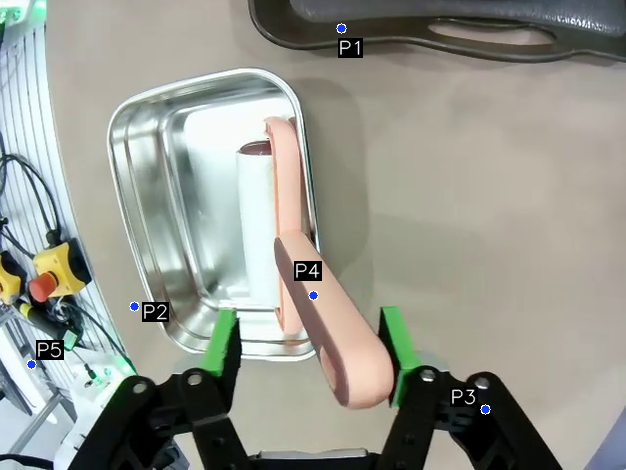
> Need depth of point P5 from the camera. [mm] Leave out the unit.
665
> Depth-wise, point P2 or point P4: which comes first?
point P4
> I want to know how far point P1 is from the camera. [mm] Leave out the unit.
184
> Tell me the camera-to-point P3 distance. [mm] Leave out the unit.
84
